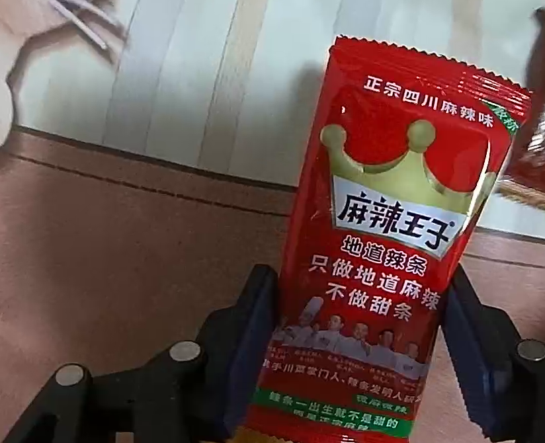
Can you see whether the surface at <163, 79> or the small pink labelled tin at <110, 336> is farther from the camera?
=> Not in this picture.
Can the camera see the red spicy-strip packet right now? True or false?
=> True.
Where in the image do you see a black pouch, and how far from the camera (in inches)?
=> No black pouch in view.
